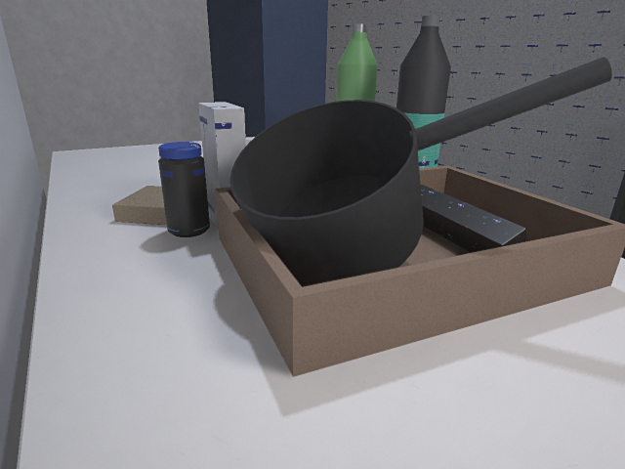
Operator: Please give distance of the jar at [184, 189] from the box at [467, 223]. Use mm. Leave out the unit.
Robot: 379
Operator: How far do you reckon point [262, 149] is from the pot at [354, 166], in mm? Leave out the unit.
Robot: 131
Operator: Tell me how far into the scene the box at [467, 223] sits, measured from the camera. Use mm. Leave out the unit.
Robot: 527
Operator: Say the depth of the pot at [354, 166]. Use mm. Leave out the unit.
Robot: 550
